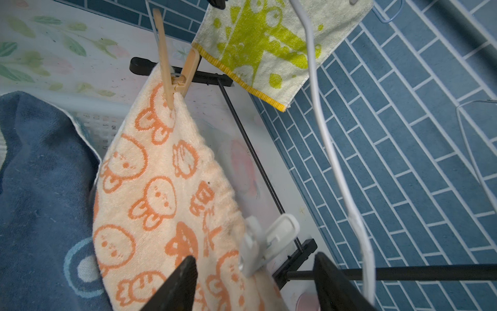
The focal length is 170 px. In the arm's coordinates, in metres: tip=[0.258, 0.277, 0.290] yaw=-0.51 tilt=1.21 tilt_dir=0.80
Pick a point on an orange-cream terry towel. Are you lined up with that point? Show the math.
Orange-cream terry towel: pixel (161, 188)
Where the gripper would land if it went straight down: (150, 289)
Offset right in the picture ≈ -0.045 m, ignoring height (the point only appears right of the landing spot because of the viewpoint)
Offset up in the picture ≈ 0.086 m
Picture right, in the arm's axes = (cos(yaw), sin(yaw)) = (cos(-0.51), sin(-0.51)) = (0.873, -0.488)
Picture up, in the arm's axes = (-sin(yaw), cos(yaw)) = (0.488, 0.873)
Move = offset right * picture right + offset up * picture up = -0.045 * (0.873, -0.488) + 0.086 * (0.488, 0.873) = (0.003, 0.097) m
New position = tip + move = (0.258, 0.277) + (0.003, 0.097) = (0.261, 0.374) m
Length of the move = sqrt(0.003^2 + 0.097^2) = 0.097 m
Lined up (within 0.02 m)? 0.097 >= 0.02, so no
